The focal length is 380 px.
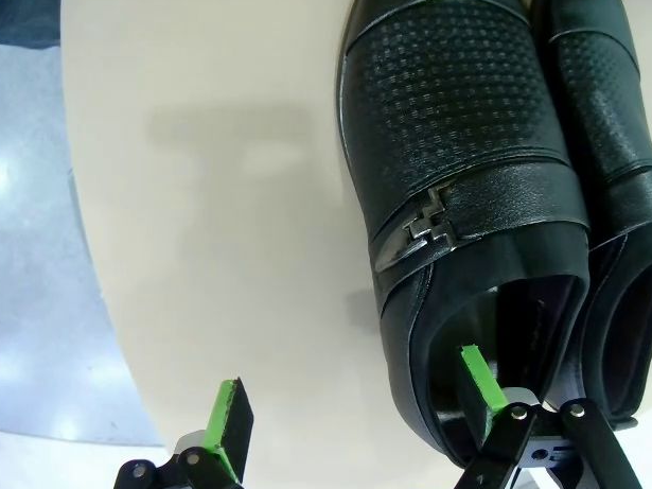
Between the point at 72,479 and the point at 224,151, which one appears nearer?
the point at 224,151

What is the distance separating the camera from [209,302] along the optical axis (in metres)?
0.20

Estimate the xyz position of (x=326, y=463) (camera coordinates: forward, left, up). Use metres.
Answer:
(0.255, 0.000, -0.163)

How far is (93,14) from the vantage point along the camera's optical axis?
0.481ft

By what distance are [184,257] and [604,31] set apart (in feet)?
0.83

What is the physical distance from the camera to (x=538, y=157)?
118 mm

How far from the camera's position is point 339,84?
171 mm

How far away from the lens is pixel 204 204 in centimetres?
18.7

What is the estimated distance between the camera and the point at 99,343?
1108 millimetres

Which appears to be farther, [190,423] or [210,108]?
[190,423]

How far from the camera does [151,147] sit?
0.572 feet

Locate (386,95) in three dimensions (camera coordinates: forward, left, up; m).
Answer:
(0.143, -0.024, 0.059)

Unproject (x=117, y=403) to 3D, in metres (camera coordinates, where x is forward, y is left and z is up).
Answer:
(1.193, 0.780, -0.580)

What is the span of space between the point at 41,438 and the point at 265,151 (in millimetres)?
1878

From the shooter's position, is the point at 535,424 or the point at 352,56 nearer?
the point at 535,424

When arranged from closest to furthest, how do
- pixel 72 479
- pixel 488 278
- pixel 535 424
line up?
pixel 535 424
pixel 488 278
pixel 72 479

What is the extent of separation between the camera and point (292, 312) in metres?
0.21

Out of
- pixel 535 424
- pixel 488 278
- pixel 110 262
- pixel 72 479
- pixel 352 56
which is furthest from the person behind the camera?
pixel 72 479

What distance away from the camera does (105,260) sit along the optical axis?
0.19m

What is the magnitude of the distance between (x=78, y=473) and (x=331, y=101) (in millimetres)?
1931

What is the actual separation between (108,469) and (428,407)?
5.724ft

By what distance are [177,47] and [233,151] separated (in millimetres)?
60

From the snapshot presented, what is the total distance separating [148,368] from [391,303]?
16.1 cm
